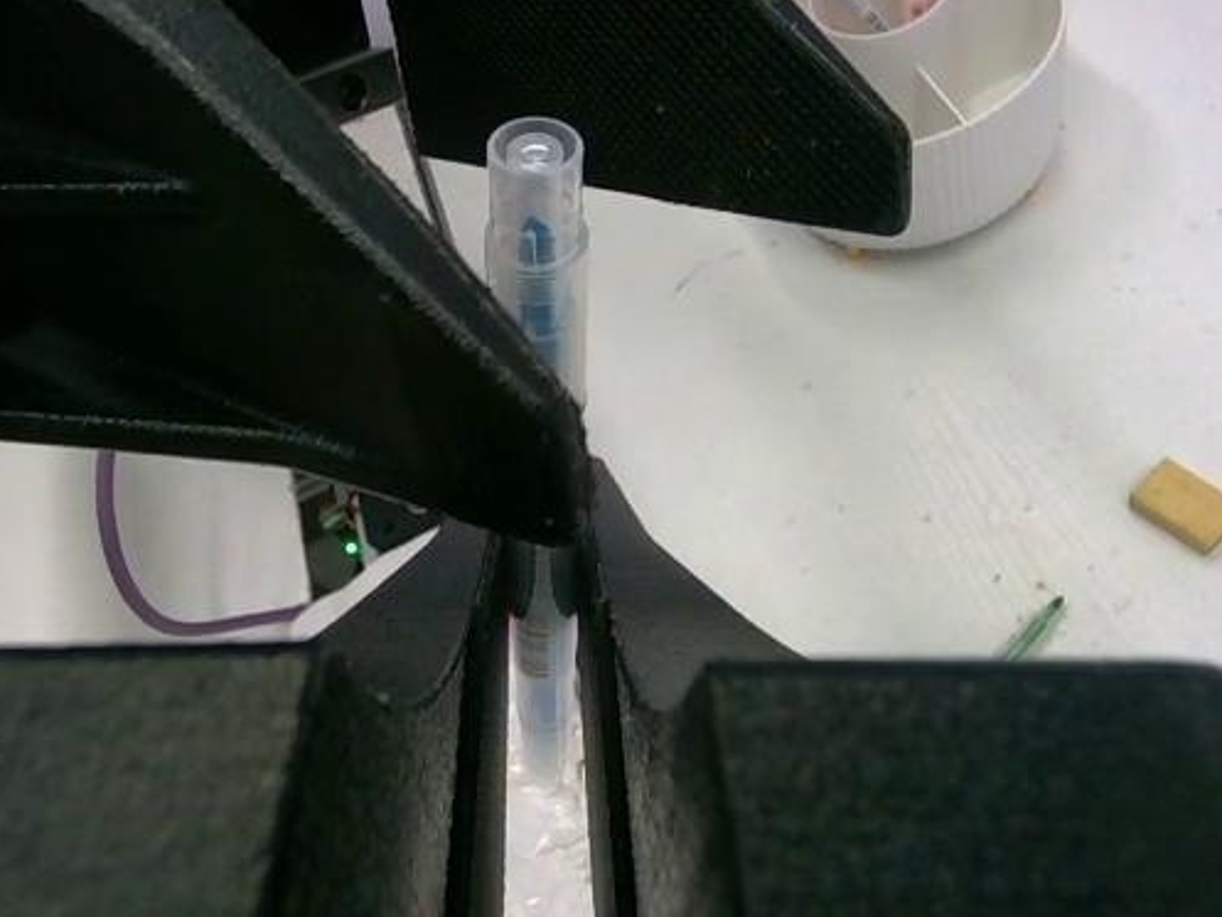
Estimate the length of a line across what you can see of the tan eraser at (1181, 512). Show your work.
Actual span: about 2.5 cm
Endpoints: (1169, 533), (1203, 479)
Span in pixels = sqrt((1203 - 1169)^2 + (533 - 479)^2) = 64 px
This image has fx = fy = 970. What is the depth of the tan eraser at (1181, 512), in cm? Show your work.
Depth = focal length * actual span / span in pixels = 970 * 2.5 / 64 = 37.9 cm
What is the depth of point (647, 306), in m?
0.534
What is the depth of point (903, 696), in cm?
3.3
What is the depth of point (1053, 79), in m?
0.412
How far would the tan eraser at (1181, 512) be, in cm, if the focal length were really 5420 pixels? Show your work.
Depth = focal length * actual span / span in pixels = 5420 * 2.5 / 64 = 211.7 cm
